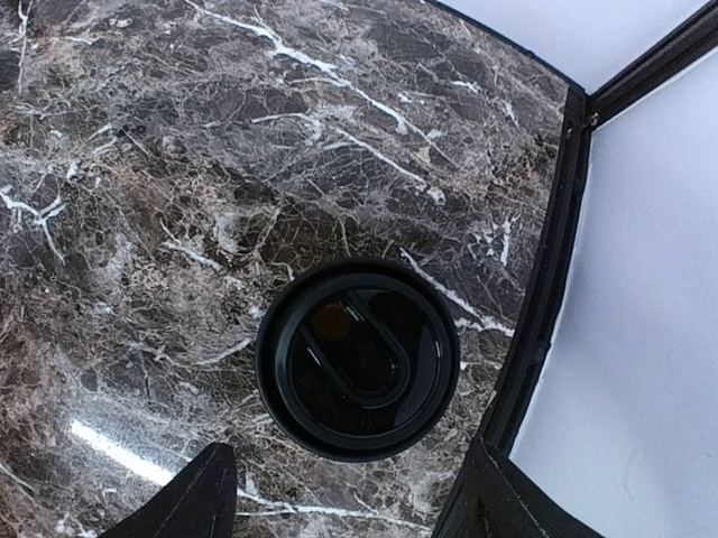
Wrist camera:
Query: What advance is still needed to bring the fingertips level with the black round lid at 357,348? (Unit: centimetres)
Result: 5.8
